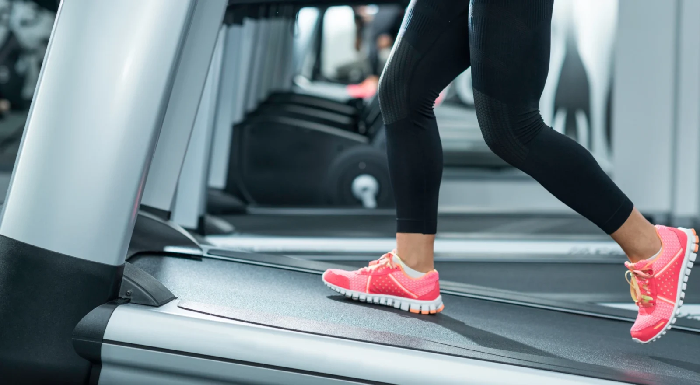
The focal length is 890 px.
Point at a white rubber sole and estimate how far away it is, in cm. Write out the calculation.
Position in the image: (393, 301)
Edges: (326, 285), (444, 308)
Size in pixels = sqrt((444 - 326)^2 + (308 - 285)^2) = 120 px
True size: about 25.0 cm
Depth = focal length * true size / size in pixels = 890 * 25.0 / 120 = 185.4 cm
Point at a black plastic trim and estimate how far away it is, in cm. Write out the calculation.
Position in the image: (160, 237)
Edges: (134, 232), (201, 247)
Size in pixels = sqrt((201 - 134)^2 + (247 - 232)^2) = 69 px
True size: about 17.4 cm
Depth = focal length * true size / size in pixels = 890 * 17.4 / 69 = 224.4 cm
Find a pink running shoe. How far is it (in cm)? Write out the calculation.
Position in the image: (388, 285)
Edges: (324, 274), (442, 297)
Size in pixels = sqrt((442 - 324)^2 + (297 - 274)^2) = 120 px
True size: about 24.9 cm
Depth = focal length * true size / size in pixels = 890 * 24.9 / 120 = 184.7 cm
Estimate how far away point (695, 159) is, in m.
3.352
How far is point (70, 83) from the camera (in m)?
1.642
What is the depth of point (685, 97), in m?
3.350
